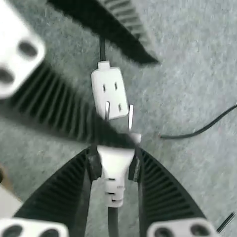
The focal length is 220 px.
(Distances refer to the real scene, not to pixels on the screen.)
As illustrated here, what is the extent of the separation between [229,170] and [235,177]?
17 millimetres

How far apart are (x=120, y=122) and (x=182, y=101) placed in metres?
0.08

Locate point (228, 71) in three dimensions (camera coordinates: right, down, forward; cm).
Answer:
(14.5, -6.1, 29.3)

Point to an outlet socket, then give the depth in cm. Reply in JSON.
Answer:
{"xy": [110, 94], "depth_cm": 24.9}

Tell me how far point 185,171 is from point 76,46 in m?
0.21

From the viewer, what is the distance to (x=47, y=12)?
21.6cm

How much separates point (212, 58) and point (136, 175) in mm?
224

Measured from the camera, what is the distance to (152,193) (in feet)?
0.31

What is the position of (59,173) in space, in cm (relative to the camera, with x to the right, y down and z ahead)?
(-2.7, 2.5, 10.3)

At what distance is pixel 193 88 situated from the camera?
0.28 m

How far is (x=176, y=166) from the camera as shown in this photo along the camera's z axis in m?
0.29

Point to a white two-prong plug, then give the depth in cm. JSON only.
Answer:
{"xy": [113, 170], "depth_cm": 12.2}

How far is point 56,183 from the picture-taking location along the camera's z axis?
0.321 feet

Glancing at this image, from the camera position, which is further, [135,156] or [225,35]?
[225,35]

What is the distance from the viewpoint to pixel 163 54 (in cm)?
26.2

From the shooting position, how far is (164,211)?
0.280 ft

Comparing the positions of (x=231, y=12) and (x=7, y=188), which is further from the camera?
(x=231, y=12)

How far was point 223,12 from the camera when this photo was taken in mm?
276

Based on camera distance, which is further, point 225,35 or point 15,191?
point 225,35
